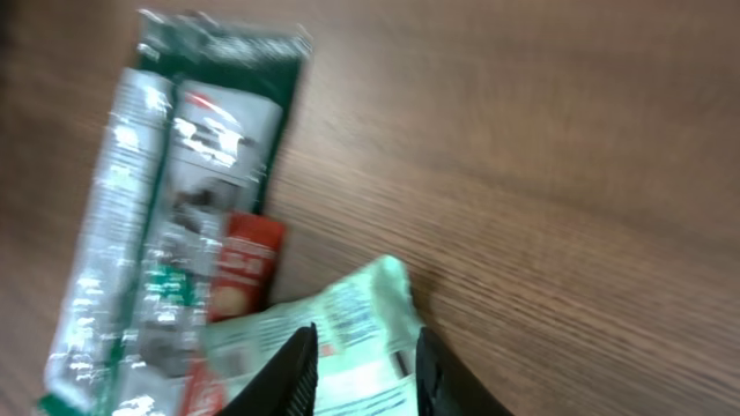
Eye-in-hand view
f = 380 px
- If someone wants the gripper to back off from the package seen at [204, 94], which way, right or left, should they move it in the camera's view?
- right
- If the robot's leftward approach in the camera view was meant to end in line with the package, which error did it make, overshot or stopped short?
- stopped short
- Should a rope on the red packet seen at [252, 238] be pulled rightwards to centre it in the frame?
- yes
- Once the photo is flipped top to bottom, which side of the frame holds the red packet seen at [252, 238], left or right?
- left
